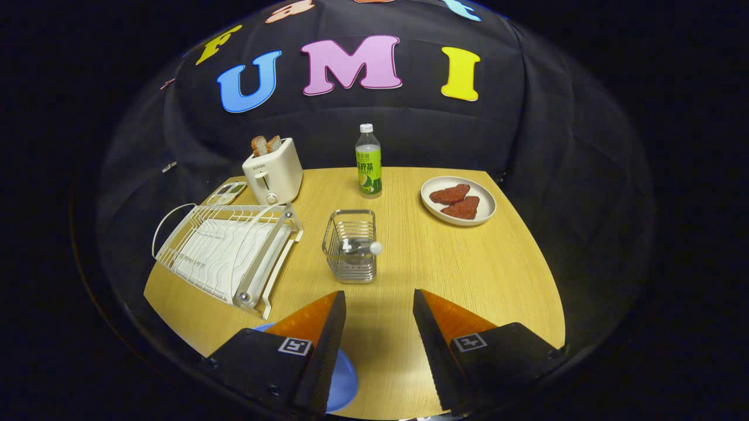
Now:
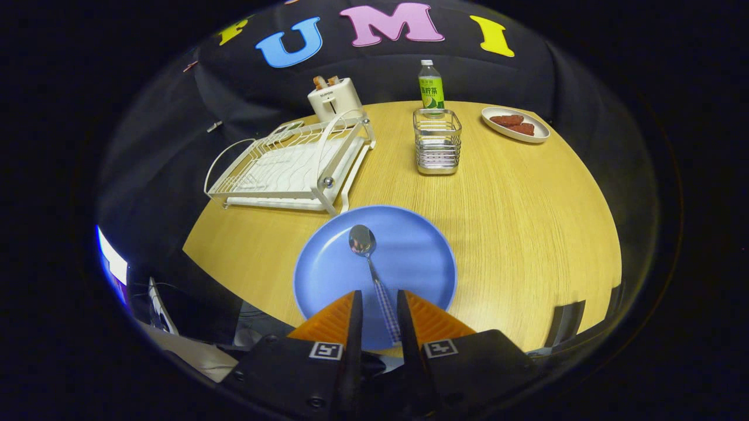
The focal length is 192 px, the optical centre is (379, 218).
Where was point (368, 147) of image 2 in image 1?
[294, 240]
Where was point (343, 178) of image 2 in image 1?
[266, 277]
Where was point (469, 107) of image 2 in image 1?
[412, 175]
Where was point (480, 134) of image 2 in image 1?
[413, 221]
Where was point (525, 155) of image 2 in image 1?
[459, 245]
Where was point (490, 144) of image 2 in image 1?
[422, 233]
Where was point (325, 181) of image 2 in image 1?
[241, 296]
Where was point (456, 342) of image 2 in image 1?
on the gripper
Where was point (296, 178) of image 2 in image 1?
[227, 263]
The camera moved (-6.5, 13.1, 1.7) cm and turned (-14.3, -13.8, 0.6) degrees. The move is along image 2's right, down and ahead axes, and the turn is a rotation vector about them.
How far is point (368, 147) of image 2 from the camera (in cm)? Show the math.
In image 1: (294, 240)
Lens distortion: too large to triangulate
Depth by eye ≈ 40.8 cm
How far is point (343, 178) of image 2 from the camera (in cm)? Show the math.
In image 1: (266, 277)
Lens distortion: too large to triangulate
Depth by eye ≈ 34.7 cm
